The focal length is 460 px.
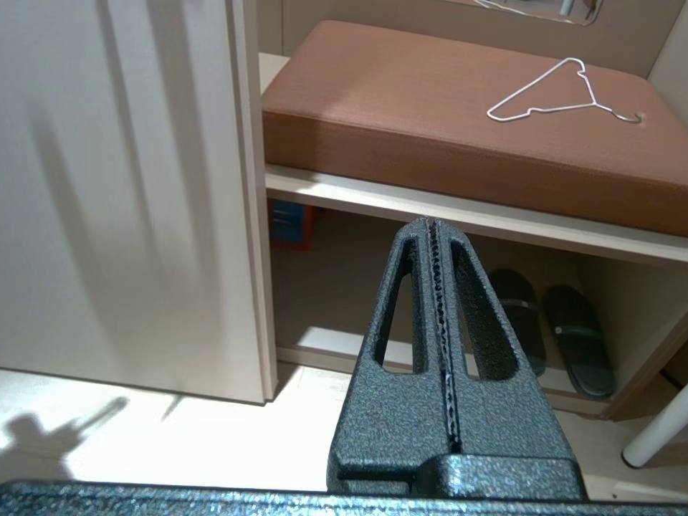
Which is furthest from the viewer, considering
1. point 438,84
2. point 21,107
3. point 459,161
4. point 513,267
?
point 513,267

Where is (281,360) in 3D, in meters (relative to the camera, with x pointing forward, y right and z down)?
(0.941, -0.125, 0.206)

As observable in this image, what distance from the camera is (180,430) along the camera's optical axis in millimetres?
839

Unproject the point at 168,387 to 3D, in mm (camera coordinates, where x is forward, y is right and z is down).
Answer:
(879, -322, 239)

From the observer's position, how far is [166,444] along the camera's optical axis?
0.82 metres

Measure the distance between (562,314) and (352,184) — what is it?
0.58 metres

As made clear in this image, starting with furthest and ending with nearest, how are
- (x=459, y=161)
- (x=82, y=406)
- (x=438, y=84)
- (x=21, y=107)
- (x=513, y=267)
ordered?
(x=513, y=267), (x=82, y=406), (x=438, y=84), (x=459, y=161), (x=21, y=107)

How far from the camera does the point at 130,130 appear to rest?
0.53 m

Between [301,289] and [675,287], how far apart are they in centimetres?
70.3

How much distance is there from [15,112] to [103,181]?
4.24 inches

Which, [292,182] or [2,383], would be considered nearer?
[292,182]

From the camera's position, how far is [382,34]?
2.967ft

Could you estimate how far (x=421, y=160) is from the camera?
648 millimetres

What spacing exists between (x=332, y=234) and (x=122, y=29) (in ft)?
2.37

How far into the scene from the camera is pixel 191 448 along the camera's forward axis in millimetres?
819

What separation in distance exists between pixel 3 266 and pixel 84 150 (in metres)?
0.29

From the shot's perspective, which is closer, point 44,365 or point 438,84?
point 438,84

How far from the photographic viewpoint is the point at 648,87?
841mm

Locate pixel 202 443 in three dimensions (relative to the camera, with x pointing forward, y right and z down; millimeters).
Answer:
(825, -246, 325)

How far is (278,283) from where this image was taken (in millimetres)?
1026

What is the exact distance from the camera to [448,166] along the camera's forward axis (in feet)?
2.12

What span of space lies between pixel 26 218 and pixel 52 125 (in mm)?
168
